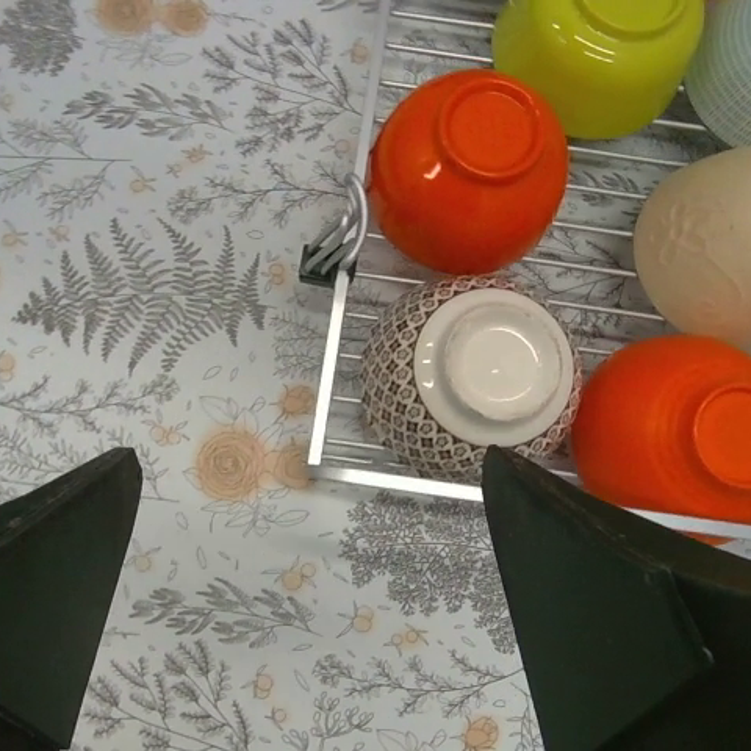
hand lateral shift for the lime green bowl near (607, 61) (inches):
right 5.9
Euclidean distance to the white patterned bowl near (750, 74) from fingertips (inches):
14.0
the lime green bowl near (607, 61) forward separation from the jaw tips along the tool axis (inches):
9.7
